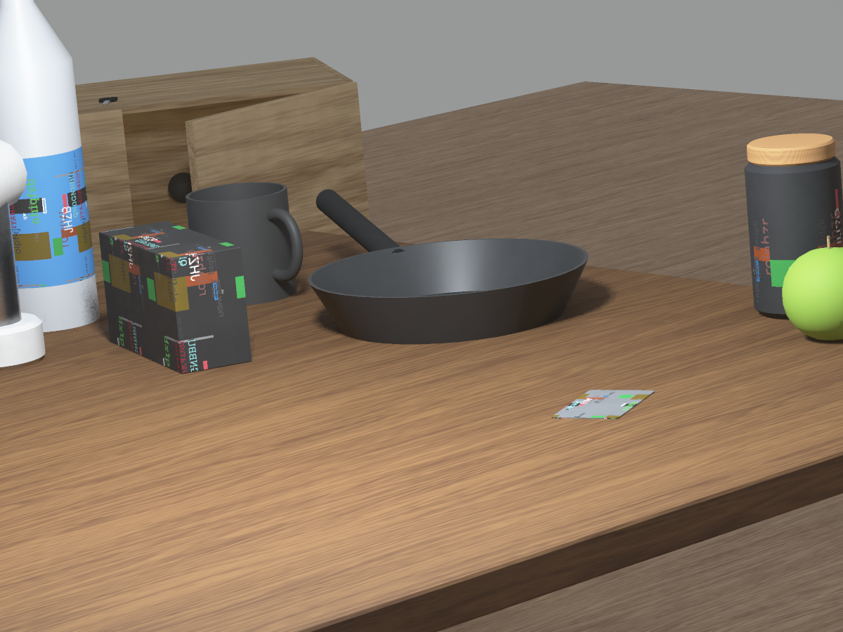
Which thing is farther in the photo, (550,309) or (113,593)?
(550,309)

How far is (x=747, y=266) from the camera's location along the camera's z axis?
7183 millimetres

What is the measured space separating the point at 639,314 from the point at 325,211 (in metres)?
0.396

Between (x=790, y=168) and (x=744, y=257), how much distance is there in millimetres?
4197

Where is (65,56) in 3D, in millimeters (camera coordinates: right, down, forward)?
(-311, -227, 3315)

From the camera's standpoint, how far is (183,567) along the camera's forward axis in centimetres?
253.0

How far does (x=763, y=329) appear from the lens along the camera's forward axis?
10.136 feet

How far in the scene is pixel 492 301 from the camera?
3124 millimetres

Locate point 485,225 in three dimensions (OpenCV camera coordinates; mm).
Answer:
(131, -188, 7837)

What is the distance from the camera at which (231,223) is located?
11.009ft

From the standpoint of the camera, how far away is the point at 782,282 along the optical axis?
3.106 m

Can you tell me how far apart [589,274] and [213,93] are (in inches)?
69.46

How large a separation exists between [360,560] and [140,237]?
29.84 inches

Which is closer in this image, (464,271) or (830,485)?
(830,485)

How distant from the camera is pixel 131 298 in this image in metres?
3.198

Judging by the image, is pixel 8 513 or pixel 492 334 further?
pixel 492 334

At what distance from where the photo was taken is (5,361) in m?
3.185
